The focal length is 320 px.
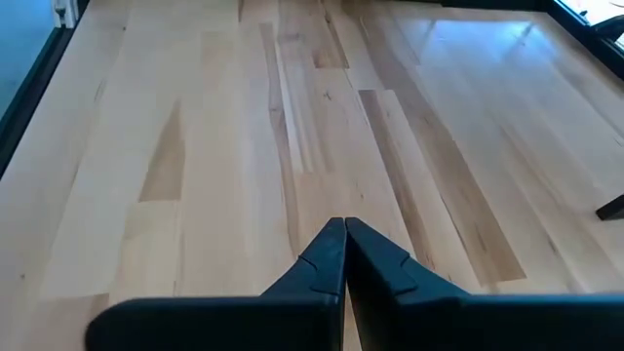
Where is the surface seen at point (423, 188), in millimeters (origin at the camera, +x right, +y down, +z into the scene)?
(97, 12, 293)

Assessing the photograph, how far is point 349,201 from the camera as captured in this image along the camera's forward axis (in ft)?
0.902

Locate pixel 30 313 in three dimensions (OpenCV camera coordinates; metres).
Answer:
(-0.179, 0.086, 0.195)

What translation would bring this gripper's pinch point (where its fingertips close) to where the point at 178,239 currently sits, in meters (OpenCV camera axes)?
(-0.115, 0.029, 0.126)

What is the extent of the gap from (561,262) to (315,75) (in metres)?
0.304

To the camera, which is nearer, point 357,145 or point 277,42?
point 357,145

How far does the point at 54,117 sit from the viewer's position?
28.8 cm

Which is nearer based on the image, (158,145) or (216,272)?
(216,272)

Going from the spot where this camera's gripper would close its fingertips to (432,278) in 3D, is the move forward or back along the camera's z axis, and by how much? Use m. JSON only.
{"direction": "back", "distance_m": 0.044}

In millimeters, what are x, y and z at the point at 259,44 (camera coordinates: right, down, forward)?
(-75, -166, 398)

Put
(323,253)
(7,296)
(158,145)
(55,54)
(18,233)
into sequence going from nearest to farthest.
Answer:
(323,253) < (7,296) < (18,233) < (158,145) < (55,54)

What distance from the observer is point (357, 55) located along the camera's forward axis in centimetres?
41.0

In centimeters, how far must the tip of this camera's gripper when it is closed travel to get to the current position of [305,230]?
14.8

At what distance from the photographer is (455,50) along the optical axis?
449mm

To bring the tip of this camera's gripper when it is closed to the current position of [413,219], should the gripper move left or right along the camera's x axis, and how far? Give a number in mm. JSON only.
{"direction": "right", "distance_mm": 71}

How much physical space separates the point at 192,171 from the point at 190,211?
0.040 metres

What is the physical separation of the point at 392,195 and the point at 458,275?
0.083 m

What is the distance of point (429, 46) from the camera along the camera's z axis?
1.461 ft

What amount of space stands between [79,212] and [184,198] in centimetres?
7.6

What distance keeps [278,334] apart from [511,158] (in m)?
0.363

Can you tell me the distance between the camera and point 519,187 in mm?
309

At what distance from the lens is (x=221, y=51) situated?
14.97 inches

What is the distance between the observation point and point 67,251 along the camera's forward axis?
0.721ft

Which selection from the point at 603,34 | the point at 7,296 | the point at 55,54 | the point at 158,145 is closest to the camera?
the point at 7,296

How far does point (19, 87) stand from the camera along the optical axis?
0.989 feet

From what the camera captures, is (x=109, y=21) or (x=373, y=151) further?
(x=109, y=21)

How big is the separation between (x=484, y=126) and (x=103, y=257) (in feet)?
1.255
